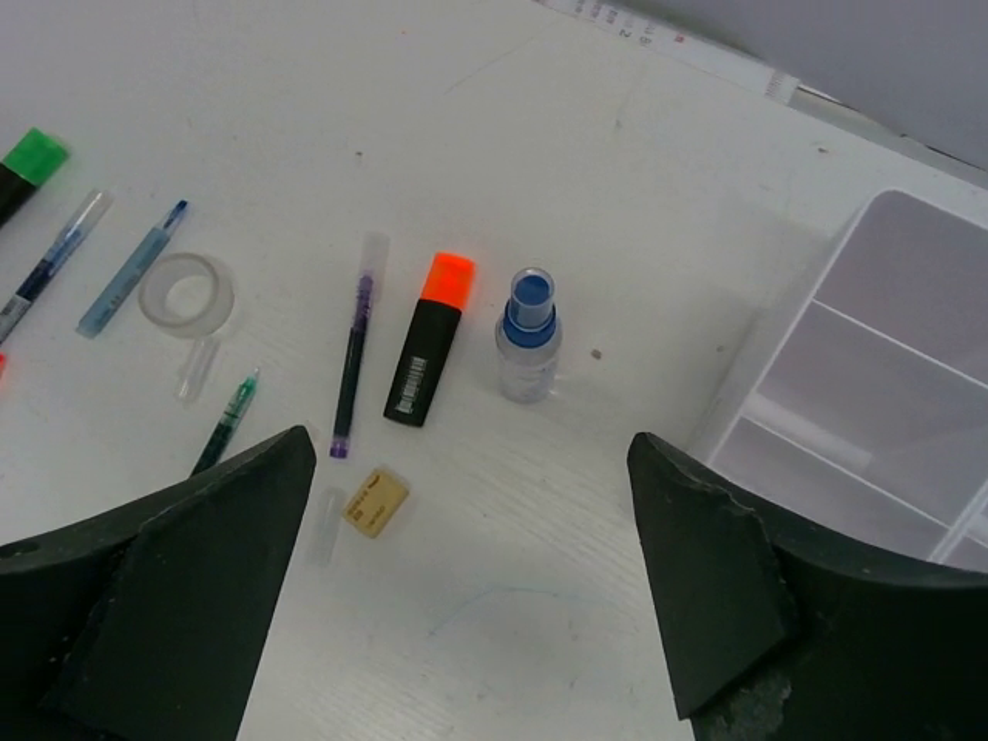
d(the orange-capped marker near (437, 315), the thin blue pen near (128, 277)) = 7.9 in
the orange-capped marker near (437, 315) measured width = 1.0 in
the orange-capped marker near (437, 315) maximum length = 4.1 in
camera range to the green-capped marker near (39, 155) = 15.7 in
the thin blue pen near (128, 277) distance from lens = 14.9 in
